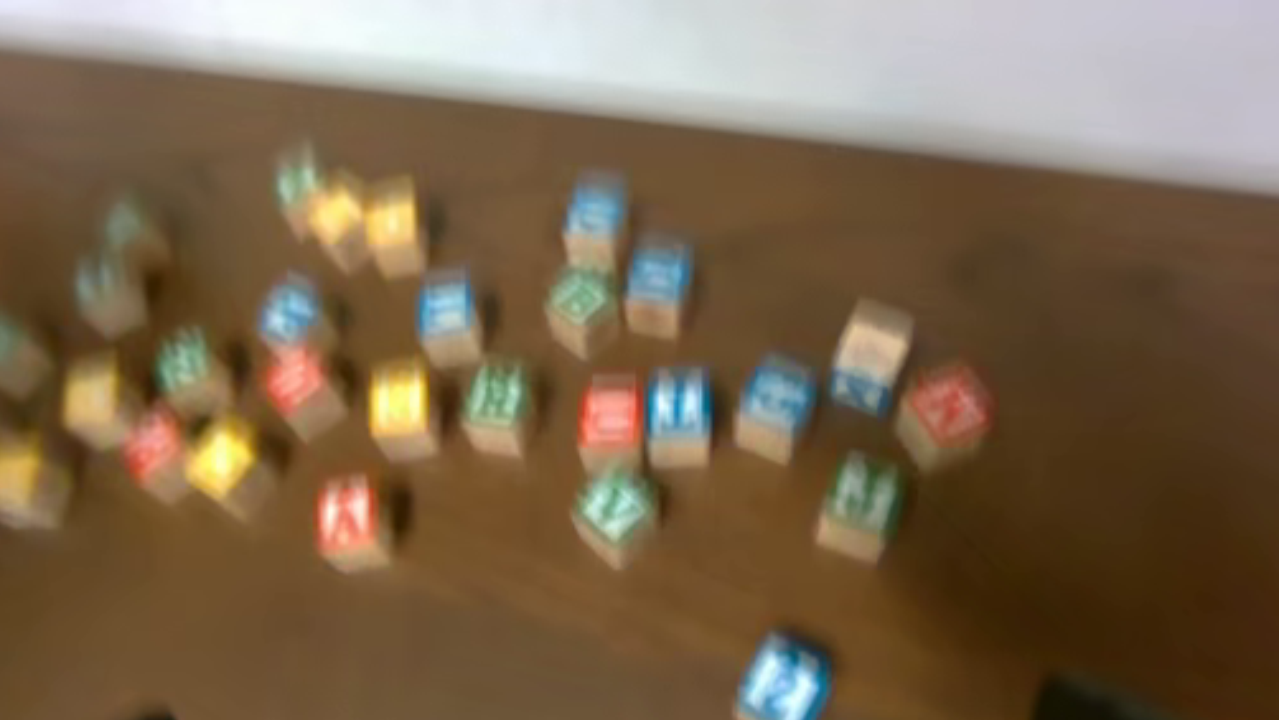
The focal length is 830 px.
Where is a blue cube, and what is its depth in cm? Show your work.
Location: (781, 688)
Endpoints: (748, 669), (825, 708)
Span in pixels = sqrt((825 - 748)^2 + (708 - 669)^2) = 86 px
Physical span: about 3.5 cm
Distance from the camera = focal length * physical span / span in pixels = 830 * 3.5 / 86 = 33.8 cm
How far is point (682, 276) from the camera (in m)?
0.455
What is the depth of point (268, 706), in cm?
40.6
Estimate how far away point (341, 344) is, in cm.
50.4
